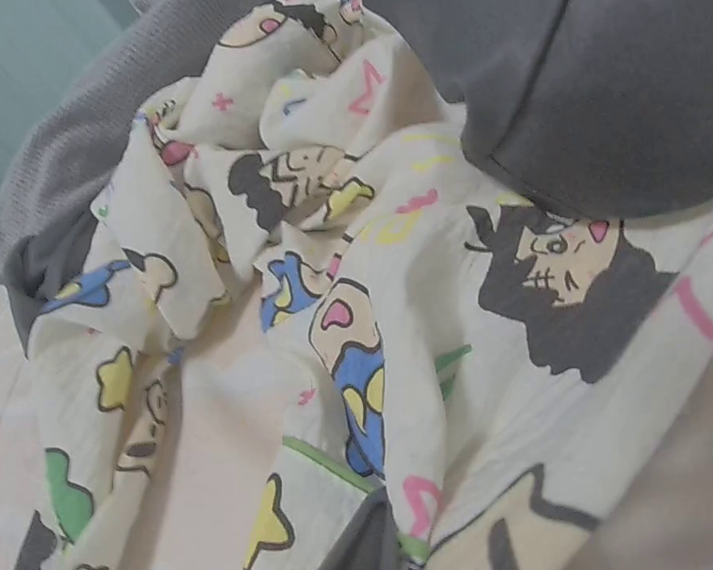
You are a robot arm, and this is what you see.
### Depth of pixel <145, 94> from the viewer (mm)? Leave out the unit.
184

### Depth of pixel <75, 60> from the viewer (mm)? Leave out the unit.
1174

### Depth of pixel <38, 385> from the viewer (mm)? Leave out the unit.
128

### Depth of pixel <35, 111> from the viewer (mm)? Leave out the unit.
1314

### Depth of pixel <275, 82> from the viewer (mm)? Leave out the unit.
158

### Depth of pixel <61, 117> from the viewer (mm)? Leave out the unit.
184

### I want to know how far pixel <98, 67> is from the camera. I need it in mm. Leave out the unit.
183

### Report the point-to-point distance between pixel <75, 60> and pixel <98, 67>. I need it in mm. Leave out the unit.
1442

